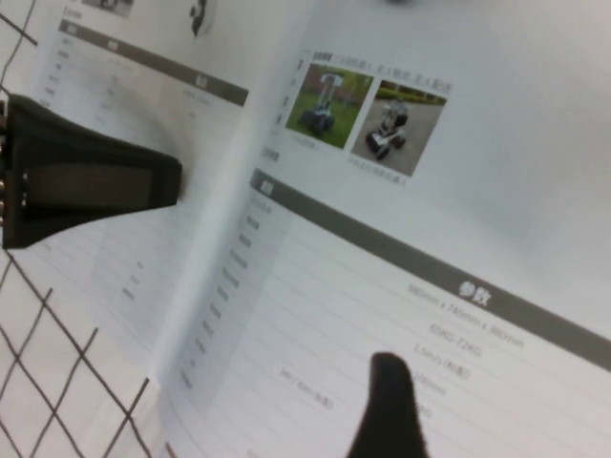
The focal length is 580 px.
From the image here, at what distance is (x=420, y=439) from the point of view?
0.085 metres

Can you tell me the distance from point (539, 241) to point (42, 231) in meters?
0.168

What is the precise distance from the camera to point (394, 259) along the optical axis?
0.199 meters

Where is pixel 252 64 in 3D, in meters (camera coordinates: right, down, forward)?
(-0.022, -0.077, 0.252)

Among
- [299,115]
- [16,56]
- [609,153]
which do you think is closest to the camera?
[609,153]

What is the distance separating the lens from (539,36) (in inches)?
7.13

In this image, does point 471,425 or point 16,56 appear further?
point 16,56

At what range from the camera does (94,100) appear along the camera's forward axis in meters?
0.314

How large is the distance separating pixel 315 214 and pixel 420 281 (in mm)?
51

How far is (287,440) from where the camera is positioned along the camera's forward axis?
0.709ft

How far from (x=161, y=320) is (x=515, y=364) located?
0.164 meters

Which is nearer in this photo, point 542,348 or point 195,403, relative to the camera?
point 542,348

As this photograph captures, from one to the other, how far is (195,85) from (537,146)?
0.157m

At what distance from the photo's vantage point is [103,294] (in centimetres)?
29.5

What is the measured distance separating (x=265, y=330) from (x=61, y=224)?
86mm

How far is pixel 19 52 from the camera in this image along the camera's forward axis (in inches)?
14.66

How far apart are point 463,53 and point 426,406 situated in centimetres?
11.7

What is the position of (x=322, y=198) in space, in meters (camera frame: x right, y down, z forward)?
(0.007, -0.016, 0.221)

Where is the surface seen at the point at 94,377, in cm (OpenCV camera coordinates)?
(-11.0, 7.1, 30.7)

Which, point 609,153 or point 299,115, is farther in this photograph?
point 299,115

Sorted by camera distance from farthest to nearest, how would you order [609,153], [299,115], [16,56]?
1. [16,56]
2. [299,115]
3. [609,153]

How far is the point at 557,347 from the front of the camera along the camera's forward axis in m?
0.170

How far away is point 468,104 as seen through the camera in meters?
0.191
